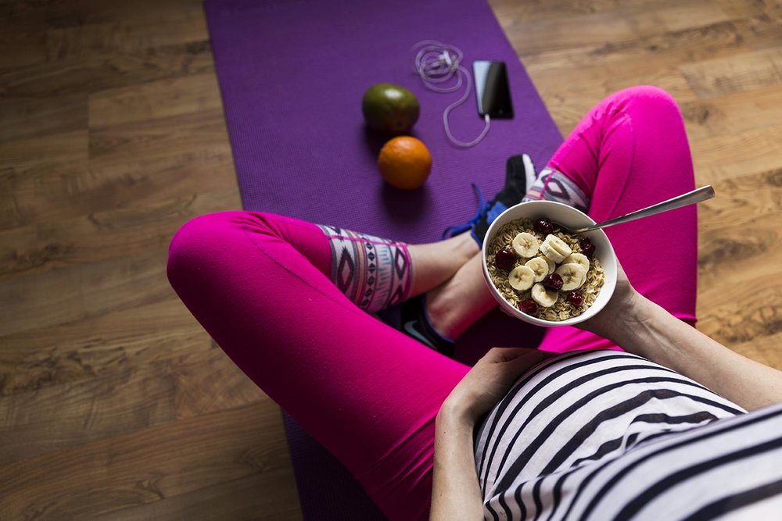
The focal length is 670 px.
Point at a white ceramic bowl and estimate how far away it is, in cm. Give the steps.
Location: (571, 223)
Edge pixels: (505, 210), (607, 301)
Size in pixels = √((607 - 505)² + (301 - 210)²) = 137 px
Actual size ≈ 14.7 cm
Distance from the camera = focal length × actual size / size in pixels = 670 × 14.7 / 137 = 71.9 cm
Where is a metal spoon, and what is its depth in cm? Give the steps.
Location: (649, 209)
Edge pixels: (555, 226), (713, 192)
Size in pixels = √((713 - 555)² + (226 - 192)²) = 162 px
Actual size ≈ 16.4 cm
Distance from the camera = focal length × actual size / size in pixels = 670 × 16.4 / 162 = 67.8 cm
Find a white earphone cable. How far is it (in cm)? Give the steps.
Location: (443, 72)
Edge pixels: (427, 40), (475, 144)
Size in pixels = √((475 - 427)² + (144 - 40)²) = 115 px
Actual size ≈ 22.5 cm
Distance from the camera = focal length × actual size / size in pixels = 670 × 22.5 / 115 = 131.1 cm
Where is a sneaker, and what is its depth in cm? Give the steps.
Location: (500, 201)
Edge pixels: (444, 238), (532, 161)
Size in pixels = √((532 - 444)² + (238 - 161)²) = 117 px
Actual size ≈ 19.1 cm
Distance from the camera = focal length × actual size / size in pixels = 670 × 19.1 / 117 = 109.4 cm
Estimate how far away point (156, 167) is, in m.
1.186
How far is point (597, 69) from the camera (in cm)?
133.7
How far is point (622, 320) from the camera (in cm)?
73.0
